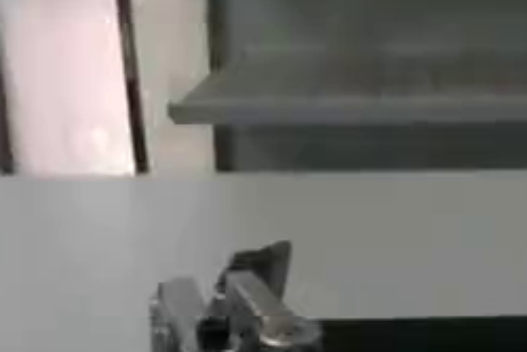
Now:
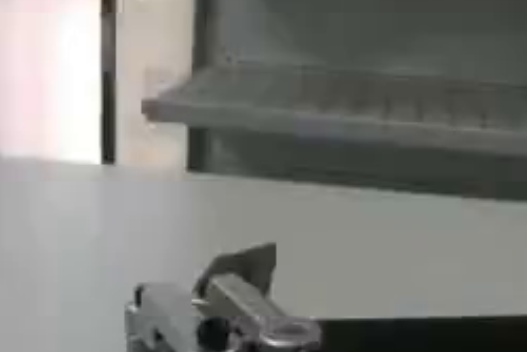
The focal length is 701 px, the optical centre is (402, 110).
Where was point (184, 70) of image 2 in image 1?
[204, 70]
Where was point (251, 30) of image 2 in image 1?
[264, 24]
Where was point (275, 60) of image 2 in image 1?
[290, 50]
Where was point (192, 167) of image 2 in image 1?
[220, 167]
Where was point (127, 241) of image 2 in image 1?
[183, 245]
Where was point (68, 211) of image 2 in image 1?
[122, 223]
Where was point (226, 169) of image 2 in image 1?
[253, 165]
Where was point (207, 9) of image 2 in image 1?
[219, 8]
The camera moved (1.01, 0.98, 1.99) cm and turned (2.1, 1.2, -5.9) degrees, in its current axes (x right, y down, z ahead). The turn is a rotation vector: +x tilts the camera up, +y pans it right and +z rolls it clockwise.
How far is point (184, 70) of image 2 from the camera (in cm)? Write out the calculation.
In image 1: (204, 70)
Lens distortion: small
With the camera's turn undone = (204, 70) rotated by (-2.1, -1.2, 5.9) degrees = (192, 75)
Parallax in x = 192 − 184 = 8 px, too small to triangulate
Estimated depth ≈ 143.7 cm
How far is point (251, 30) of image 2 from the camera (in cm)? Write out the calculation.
In image 1: (264, 24)
Lens distortion: small
With the camera's turn undone = (264, 24) rotated by (-2.1, -1.2, 5.9) degrees = (258, 35)
Parallax in x = 258 − 251 = 7 px, too small to triangulate
Estimated depth ≈ 155.5 cm
